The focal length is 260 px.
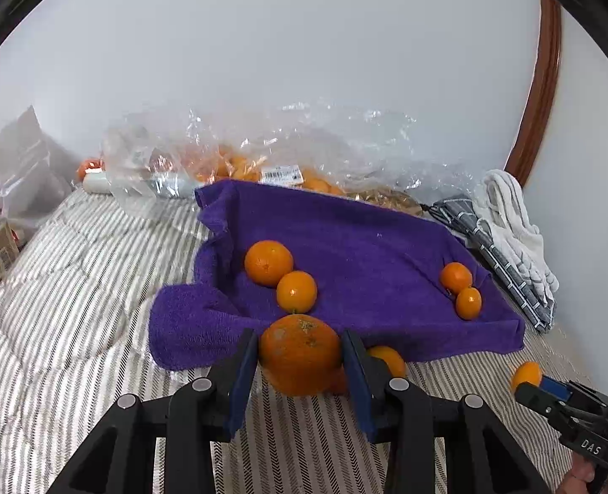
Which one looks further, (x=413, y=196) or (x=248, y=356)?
(x=413, y=196)

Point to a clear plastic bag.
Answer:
[262,154]

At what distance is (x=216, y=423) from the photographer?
60mm

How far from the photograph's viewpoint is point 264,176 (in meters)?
0.36

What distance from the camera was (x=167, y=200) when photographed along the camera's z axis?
0.28 metres

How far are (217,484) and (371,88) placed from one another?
55.3cm

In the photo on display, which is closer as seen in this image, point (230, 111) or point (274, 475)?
point (274, 475)

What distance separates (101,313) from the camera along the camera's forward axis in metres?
0.15

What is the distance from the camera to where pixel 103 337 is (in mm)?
132

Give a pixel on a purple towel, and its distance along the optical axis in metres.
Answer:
(358,247), 0.305 metres

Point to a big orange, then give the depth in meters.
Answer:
(300, 354), 0.100 meters

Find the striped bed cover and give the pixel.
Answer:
(72, 281)

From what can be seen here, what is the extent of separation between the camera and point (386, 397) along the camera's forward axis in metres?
0.07

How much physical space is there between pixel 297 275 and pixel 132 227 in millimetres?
191

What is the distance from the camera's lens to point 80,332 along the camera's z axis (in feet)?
0.42

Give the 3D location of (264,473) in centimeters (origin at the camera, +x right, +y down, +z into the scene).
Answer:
(-2.1, 12.0, 9.8)

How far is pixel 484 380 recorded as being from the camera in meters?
0.18

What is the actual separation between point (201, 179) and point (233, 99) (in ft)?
0.60

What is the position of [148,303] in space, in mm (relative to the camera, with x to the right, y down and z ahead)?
(-120, 41, 170)

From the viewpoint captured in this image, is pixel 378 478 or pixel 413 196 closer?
pixel 378 478

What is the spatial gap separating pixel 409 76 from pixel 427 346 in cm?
48.2
